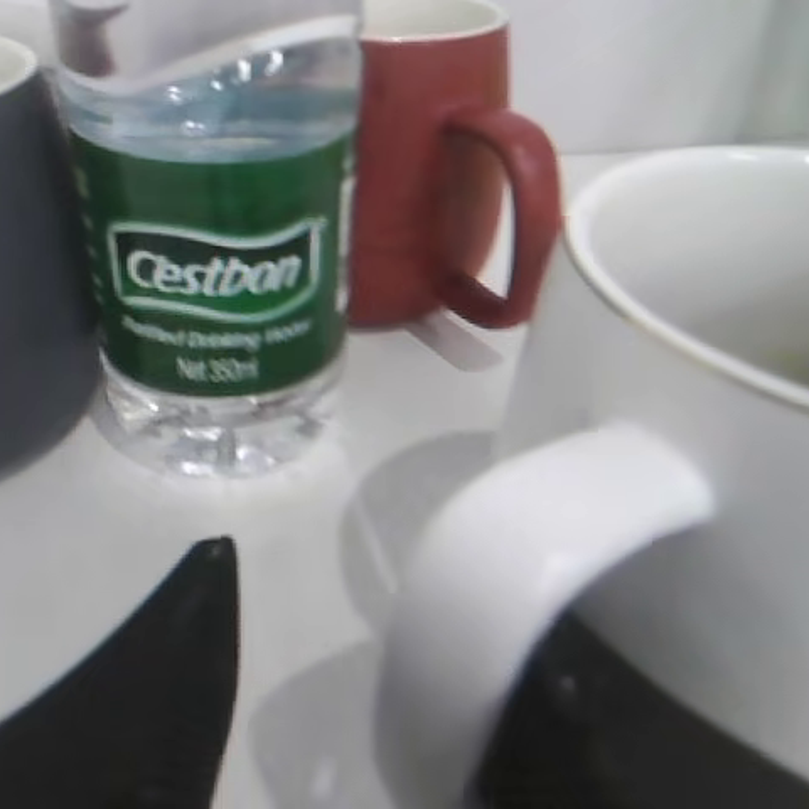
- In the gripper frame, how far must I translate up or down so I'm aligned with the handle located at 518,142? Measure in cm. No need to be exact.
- About 5 cm up.
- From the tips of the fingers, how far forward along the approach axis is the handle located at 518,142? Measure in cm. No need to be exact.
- 11 cm in the pointing direction.
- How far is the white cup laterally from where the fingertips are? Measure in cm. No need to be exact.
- 4 cm to the right.
